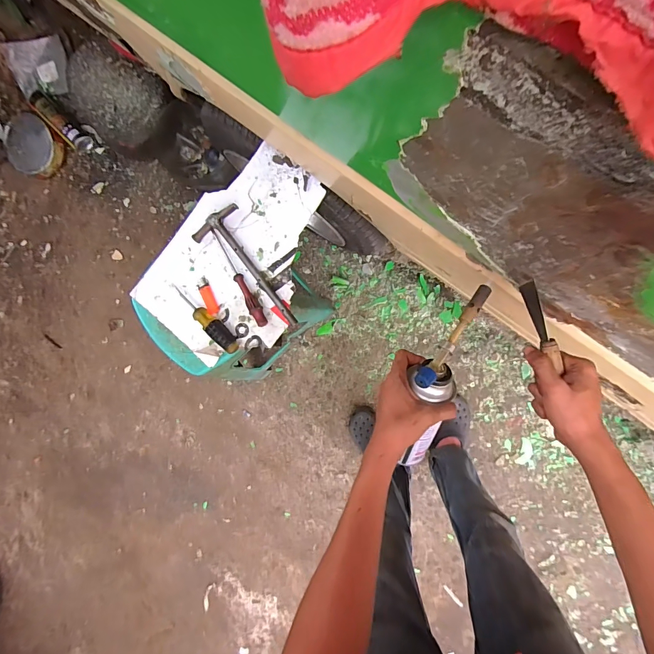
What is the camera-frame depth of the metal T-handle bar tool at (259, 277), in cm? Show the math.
Edges: (195, 232), (299, 325)
Real size parallel to the image plane ≈ 26.2 cm
Size in pixels = sqrt((299 - 195)^2 + (325 - 232)^2) = 140 px
Focal length ≈ 370 px
Depth = focal length * real size / size in pixels = 370 * 26.2 / 140 = 69.2 cm
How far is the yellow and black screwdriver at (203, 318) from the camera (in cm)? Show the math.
Edges: (175, 286), (232, 353)
Real size parallel to the image plane ≈ 17.0 cm
Size in pixels = sqrt((232 - 175)^2 + (353 - 286)^2) = 88 px
Depth = focal length * real size / size in pixels = 370 * 17.0 / 88 = 71.5 cm
